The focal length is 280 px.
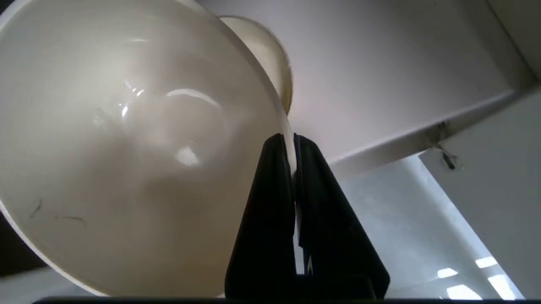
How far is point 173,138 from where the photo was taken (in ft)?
0.586

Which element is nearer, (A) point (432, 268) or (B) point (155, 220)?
(B) point (155, 220)

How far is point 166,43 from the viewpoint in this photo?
149 mm

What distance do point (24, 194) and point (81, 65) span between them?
7.4cm

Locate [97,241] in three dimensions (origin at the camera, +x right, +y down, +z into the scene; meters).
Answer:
(-0.101, 0.053, 0.161)

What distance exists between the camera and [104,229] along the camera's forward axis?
0.542 feet

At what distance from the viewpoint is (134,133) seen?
0.581 ft

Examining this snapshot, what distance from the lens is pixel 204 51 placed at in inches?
5.75

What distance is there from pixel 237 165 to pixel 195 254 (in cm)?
5.9

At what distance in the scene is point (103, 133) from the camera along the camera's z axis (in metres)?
0.170

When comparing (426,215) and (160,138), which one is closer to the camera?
(160,138)

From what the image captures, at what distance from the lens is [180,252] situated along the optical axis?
0.548ft

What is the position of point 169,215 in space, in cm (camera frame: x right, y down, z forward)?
(-6.4, 4.1, 17.7)

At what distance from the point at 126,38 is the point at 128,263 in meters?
0.127

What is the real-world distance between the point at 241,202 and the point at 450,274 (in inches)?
21.55

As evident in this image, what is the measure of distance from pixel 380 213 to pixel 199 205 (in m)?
0.480

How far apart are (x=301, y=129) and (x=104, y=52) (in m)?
0.157

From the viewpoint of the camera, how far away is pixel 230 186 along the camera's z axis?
0.172 metres

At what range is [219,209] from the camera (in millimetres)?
172

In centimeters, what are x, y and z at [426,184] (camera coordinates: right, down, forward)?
(31.0, 6.5, 54.3)

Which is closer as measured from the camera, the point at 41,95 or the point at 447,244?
the point at 41,95
